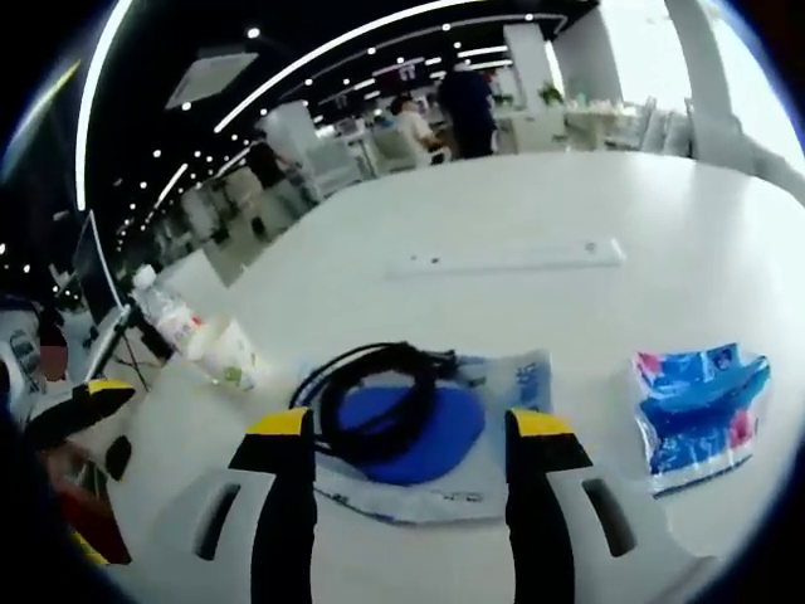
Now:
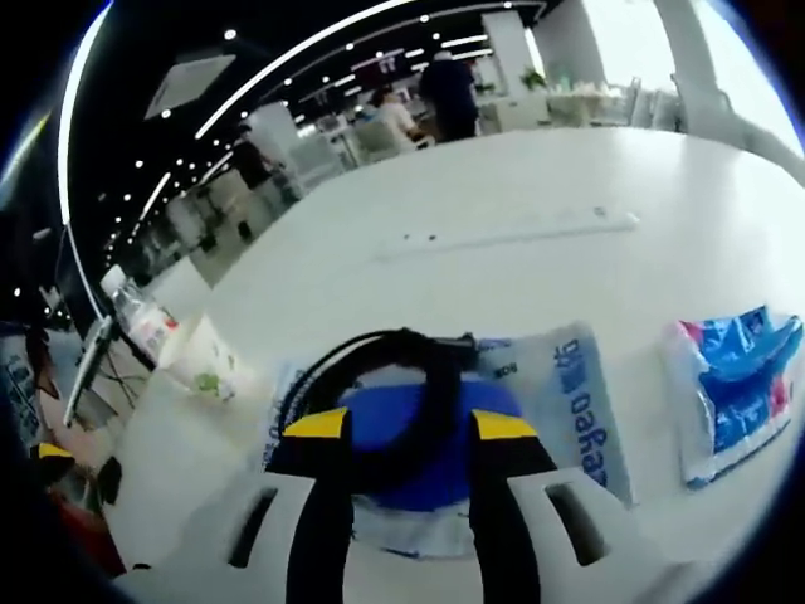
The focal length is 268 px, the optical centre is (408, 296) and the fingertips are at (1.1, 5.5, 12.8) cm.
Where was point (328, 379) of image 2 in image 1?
[337, 378]
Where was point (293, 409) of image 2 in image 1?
[300, 402]
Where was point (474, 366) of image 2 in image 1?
[453, 377]
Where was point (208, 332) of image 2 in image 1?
[236, 333]
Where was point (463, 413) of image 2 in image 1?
[441, 413]
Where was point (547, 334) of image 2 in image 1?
[516, 356]
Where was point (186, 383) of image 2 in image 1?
[213, 374]
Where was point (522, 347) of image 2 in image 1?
[493, 365]
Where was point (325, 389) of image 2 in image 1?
[335, 386]
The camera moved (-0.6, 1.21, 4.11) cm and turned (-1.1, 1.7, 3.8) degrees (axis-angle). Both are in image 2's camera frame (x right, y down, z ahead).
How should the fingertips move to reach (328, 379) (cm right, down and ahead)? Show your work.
Same point in image 1: (337, 378)
Lens distortion: small
Without the rotation = (337, 378) rotated by (1.1, -1.7, -3.8) degrees = (334, 378)
Parallax in x = 334 - 328 = 6 px, too small to triangulate
Estimated depth ≈ 16.7 cm
Right of the camera ≈ -5.3 cm
Down from the camera ≈ 5.5 cm
Offset = (right, down, depth) - fingertips = (-5.3, 5.5, 16.7) - (1.1, 5.5, 12.8) = (-6.4, 0.0, 3.9) cm
Would the fingertips close on that exact spot? no
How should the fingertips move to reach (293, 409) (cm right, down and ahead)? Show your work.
Same point in image 1: (300, 402)
Lens distortion: too large to triangulate
Estimated depth ≈ 15.2 cm
Right of the camera ≈ -7.5 cm
Down from the camera ≈ 7.4 cm
Offset = (right, down, depth) - fingertips = (-7.5, 7.4, 15.2) - (1.1, 5.5, 12.8) = (-8.6, 1.9, 2.4) cm
Would the fingertips close on that exact spot? no
